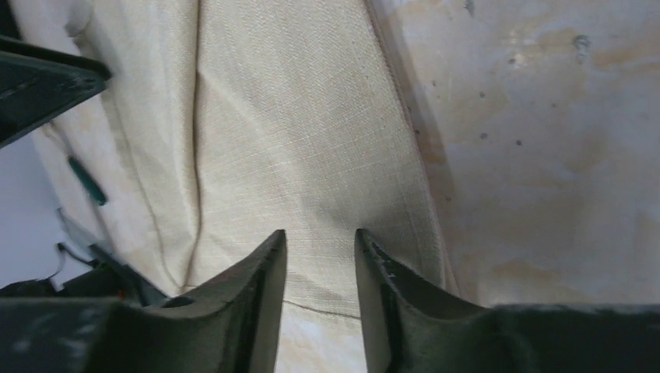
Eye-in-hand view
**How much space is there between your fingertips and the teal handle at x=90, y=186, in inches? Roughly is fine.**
~16 inches

